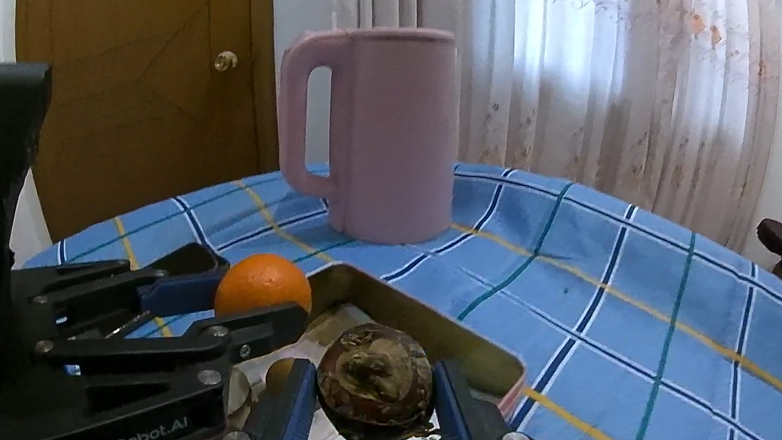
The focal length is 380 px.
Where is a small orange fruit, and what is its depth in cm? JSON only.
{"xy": [261, 280], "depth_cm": 15.5}
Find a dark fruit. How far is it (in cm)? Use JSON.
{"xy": [376, 374], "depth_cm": 10.9}
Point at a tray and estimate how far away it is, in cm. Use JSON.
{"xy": [349, 296], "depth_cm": 26.9}
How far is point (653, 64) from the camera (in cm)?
86.6
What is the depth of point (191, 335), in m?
0.113
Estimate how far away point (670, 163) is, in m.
1.100
